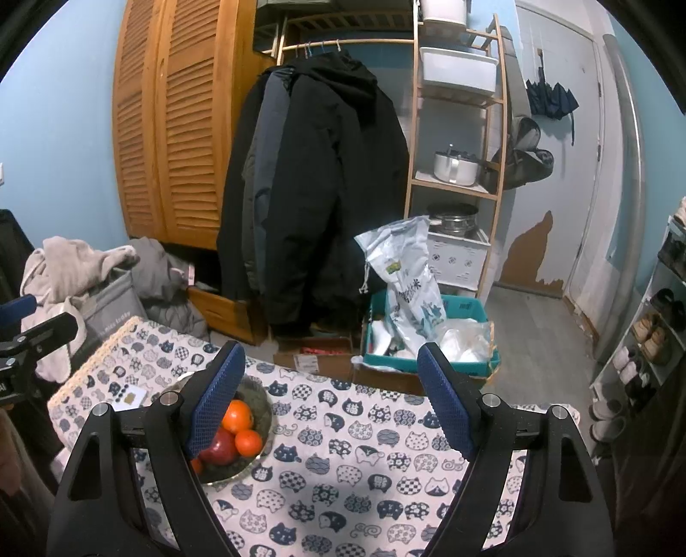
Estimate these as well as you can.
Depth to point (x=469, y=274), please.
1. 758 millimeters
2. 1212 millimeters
1
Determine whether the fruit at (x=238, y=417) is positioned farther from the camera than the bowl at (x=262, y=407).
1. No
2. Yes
1
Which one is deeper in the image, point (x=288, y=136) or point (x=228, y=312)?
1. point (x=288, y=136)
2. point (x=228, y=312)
2
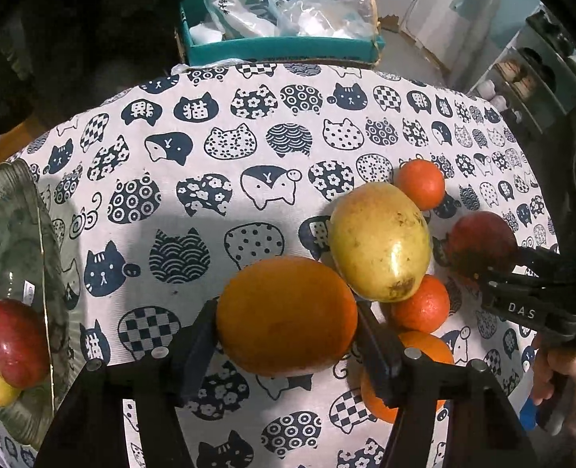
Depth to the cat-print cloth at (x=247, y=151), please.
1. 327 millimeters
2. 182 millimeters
2
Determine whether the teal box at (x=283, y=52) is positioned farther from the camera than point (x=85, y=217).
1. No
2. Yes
2
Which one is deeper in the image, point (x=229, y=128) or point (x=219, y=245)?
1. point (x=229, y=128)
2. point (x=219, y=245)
1
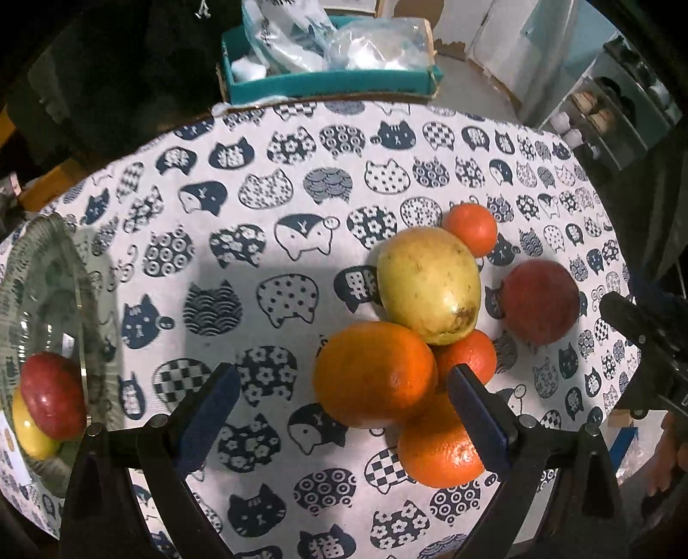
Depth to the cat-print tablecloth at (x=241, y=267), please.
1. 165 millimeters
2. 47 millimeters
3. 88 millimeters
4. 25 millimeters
1
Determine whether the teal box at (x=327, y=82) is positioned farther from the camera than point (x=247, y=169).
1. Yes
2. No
1
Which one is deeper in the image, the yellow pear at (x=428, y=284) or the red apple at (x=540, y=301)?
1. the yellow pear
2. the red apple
2
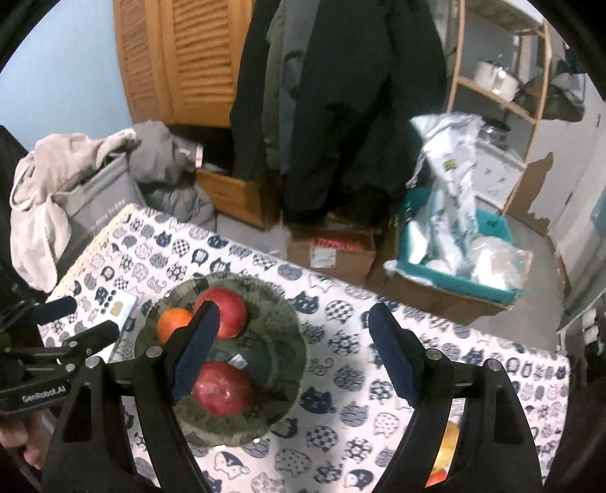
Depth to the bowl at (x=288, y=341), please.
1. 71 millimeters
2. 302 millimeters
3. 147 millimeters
2
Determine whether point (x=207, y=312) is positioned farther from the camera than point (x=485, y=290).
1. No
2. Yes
1
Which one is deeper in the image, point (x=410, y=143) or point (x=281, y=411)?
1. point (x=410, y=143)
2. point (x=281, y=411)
1
